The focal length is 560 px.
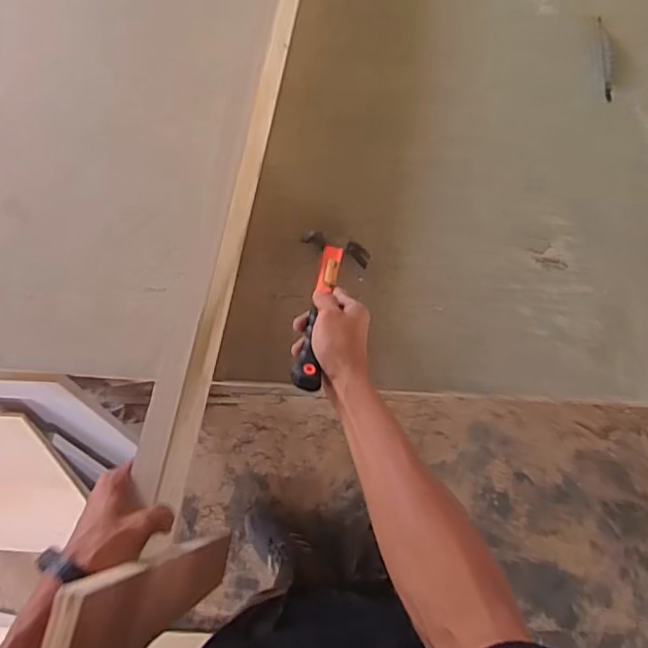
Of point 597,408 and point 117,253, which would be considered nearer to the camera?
point 117,253

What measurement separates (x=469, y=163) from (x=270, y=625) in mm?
646

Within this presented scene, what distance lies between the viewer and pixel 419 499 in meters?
0.474

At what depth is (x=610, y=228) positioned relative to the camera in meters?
0.754

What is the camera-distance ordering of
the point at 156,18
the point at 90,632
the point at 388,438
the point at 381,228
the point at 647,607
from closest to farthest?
1. the point at 90,632
2. the point at 388,438
3. the point at 381,228
4. the point at 156,18
5. the point at 647,607

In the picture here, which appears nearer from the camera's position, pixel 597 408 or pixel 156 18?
pixel 156 18

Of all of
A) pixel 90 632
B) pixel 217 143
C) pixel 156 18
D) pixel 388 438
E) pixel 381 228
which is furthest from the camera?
pixel 156 18

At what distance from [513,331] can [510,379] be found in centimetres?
6.5

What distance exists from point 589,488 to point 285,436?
786mm

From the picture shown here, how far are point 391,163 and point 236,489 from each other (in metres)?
0.966

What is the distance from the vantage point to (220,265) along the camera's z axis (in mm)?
644

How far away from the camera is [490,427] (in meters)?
1.461

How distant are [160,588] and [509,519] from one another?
1.104 m

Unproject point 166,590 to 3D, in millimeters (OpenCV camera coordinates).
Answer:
(-160, 271, 583)

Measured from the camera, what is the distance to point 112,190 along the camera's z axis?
78.0 cm

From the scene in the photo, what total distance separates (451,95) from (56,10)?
63.2 cm

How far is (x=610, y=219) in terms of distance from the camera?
0.755 m

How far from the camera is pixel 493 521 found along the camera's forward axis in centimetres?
141.4

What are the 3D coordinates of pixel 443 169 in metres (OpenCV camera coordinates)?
(0.175, -0.226, 0.808)

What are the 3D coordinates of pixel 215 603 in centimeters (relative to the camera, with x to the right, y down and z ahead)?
(-25.7, 66.3, 135.9)

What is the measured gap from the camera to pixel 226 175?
0.656m

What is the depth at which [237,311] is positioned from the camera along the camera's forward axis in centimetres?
72.2

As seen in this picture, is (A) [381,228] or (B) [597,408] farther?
(B) [597,408]
